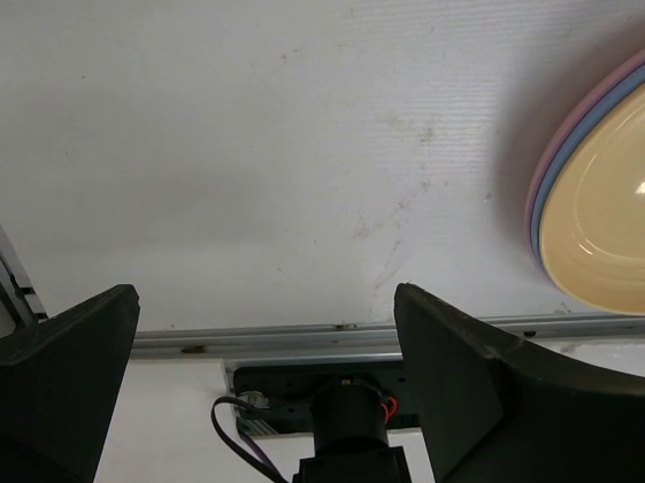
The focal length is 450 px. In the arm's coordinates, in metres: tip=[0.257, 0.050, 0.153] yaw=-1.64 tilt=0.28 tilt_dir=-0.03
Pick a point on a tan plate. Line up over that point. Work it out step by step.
Tan plate: pixel (592, 227)
Spot straight below the gripper: (272, 135)
Error right in the picture ≈ 0.198 m
Error up in the picture ≈ -0.050 m
Picture right, in the arm's axes = (cos(yaw), sin(yaw)) = (cos(-1.64), sin(-1.64)) = (-0.069, -0.998)
Picture up, in the arm's axes = (-sin(yaw), cos(yaw)) = (0.998, -0.069)
Move = error right × picture right + error up × picture up = 0.198 × (-0.069, -0.998) + (-0.050) × (0.998, -0.069) = (-0.064, -0.194) m
Goal = tip + move = (0.257, 0.050) + (-0.064, -0.194) = (0.193, -0.144) m
Length of the move = √((-0.064)² + (-0.194)²) = 0.204 m
Lined up to begin with (within 0.02 m)? 0.204 ≥ 0.02, so no
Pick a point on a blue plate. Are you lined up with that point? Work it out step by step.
Blue plate: pixel (626, 87)
Spot straight below the gripper: (272, 135)
Error right in the picture ≈ 0.169 m
Error up in the picture ≈ 0.039 m
Picture right, in the arm's axes = (cos(yaw), sin(yaw)) = (cos(-1.64), sin(-1.64)) = (-0.069, -0.998)
Picture up, in the arm's axes = (-sin(yaw), cos(yaw)) = (0.998, -0.069)
Move = error right × picture right + error up × picture up = 0.169 × (-0.069, -0.998) + 0.039 × (0.998, -0.069) = (0.027, -0.171) m
Goal = tip + move = (0.257, 0.050) + (0.027, -0.171) = (0.284, -0.121) m
Length of the move = √(0.027² + (-0.171)²) = 0.173 m
Lined up (within 0.02 m)? 0.173 ≥ 0.02, so no
